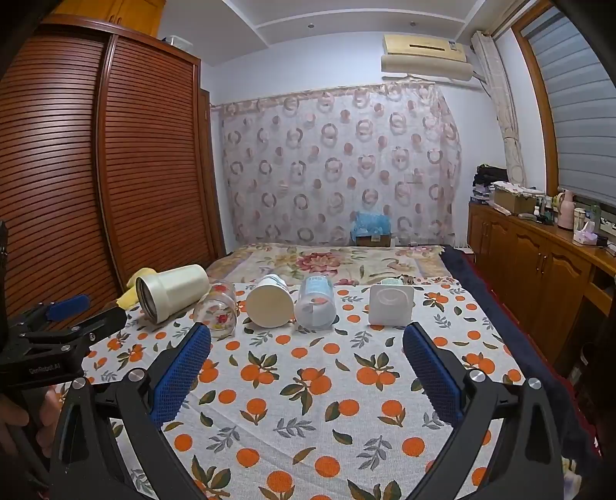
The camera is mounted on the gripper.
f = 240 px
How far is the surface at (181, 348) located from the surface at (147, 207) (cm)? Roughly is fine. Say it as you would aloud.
One hundred thirteen centimetres.
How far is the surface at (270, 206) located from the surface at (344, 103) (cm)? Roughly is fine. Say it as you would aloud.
One hundred twenty-three centimetres.
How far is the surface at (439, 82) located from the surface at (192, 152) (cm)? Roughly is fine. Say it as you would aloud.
Two hundred twenty centimetres.
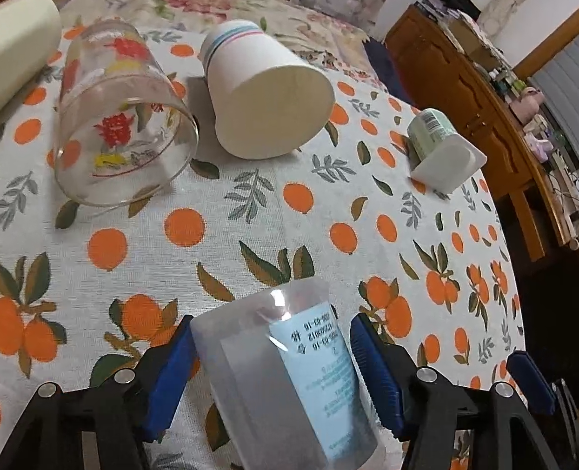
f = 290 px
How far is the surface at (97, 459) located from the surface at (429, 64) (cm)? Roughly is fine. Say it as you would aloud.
One hundred ninety-eight centimetres.
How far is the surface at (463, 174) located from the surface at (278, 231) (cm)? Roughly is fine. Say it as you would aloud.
Twenty centimetres.
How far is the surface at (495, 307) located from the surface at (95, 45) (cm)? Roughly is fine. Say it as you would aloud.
Thirty-eight centimetres.
